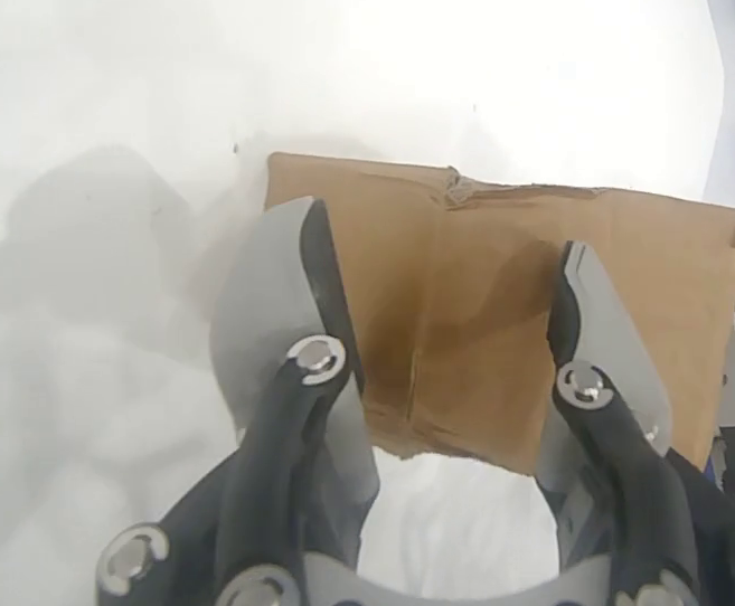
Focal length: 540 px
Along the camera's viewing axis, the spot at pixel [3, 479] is 15.4 centimeters out.
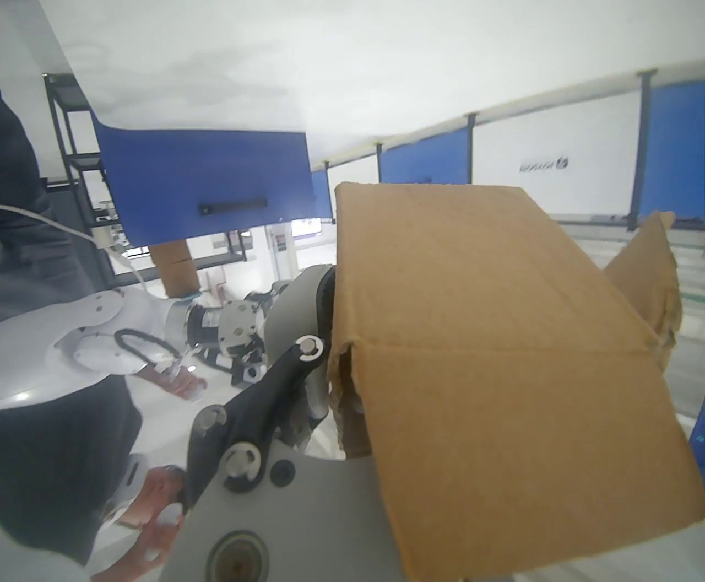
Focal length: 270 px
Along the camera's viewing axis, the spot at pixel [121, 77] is 23.4 centimeters out.
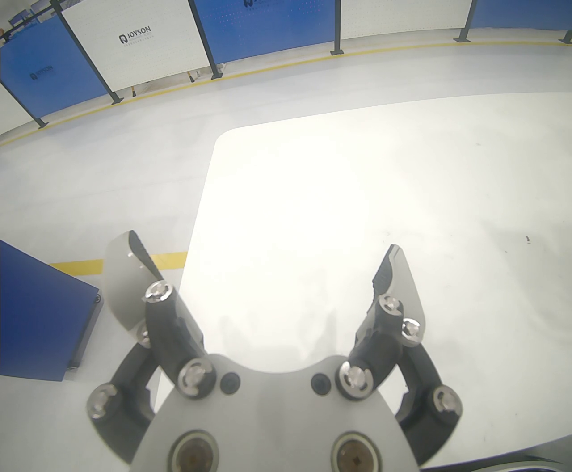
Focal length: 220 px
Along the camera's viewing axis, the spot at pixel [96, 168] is 199.3 centimeters out.
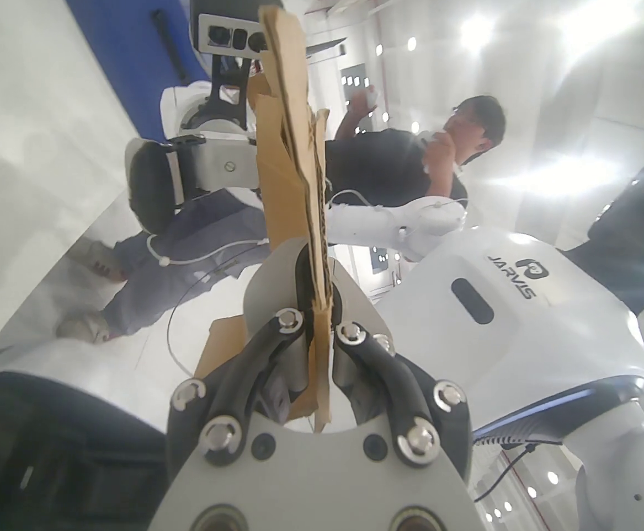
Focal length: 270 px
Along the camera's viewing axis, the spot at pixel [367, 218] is 56.5 centimeters out.
